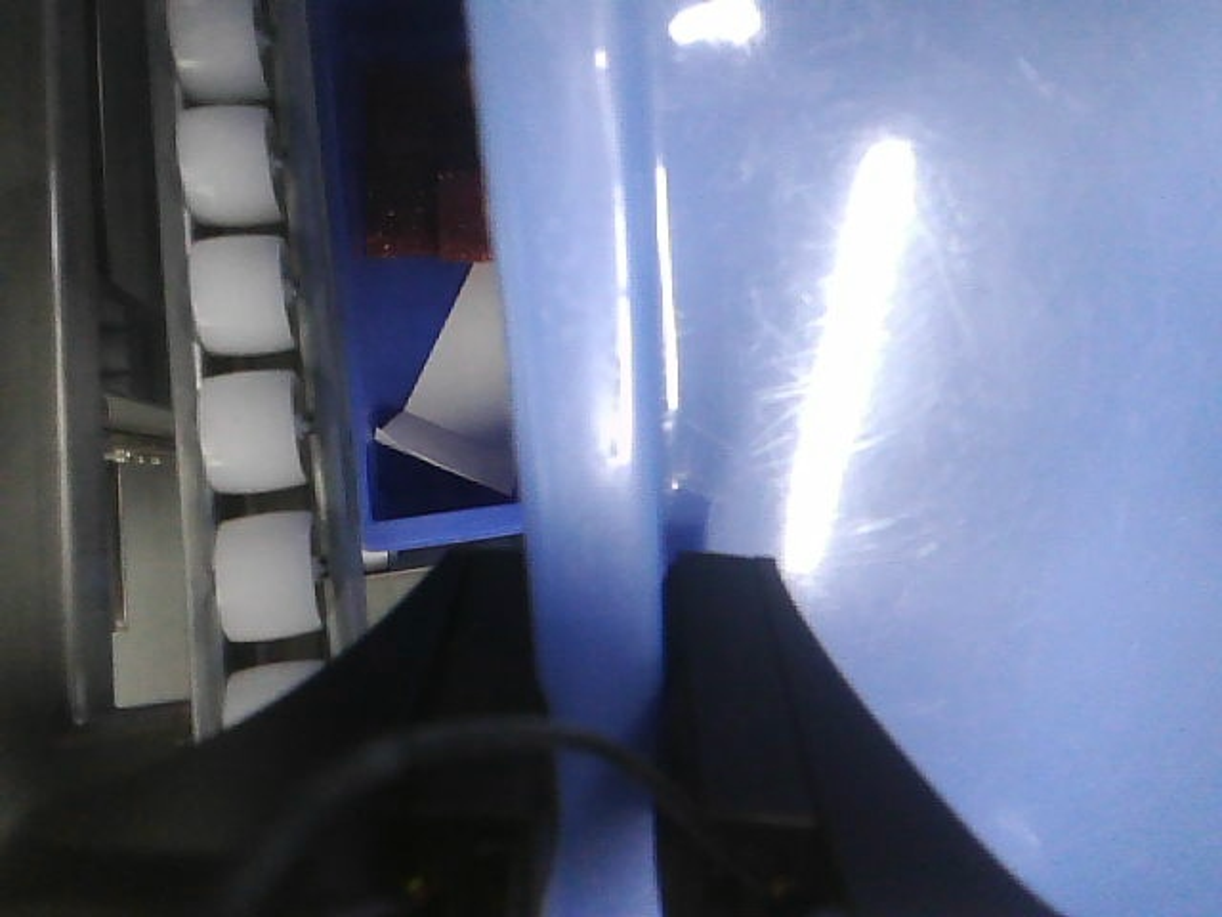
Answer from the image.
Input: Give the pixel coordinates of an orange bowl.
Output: No orange bowl in view, so I can't say.
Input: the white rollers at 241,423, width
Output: ~2.5 centimeters
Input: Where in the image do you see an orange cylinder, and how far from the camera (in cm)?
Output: I don't see the orange cylinder anywhere in the frame.
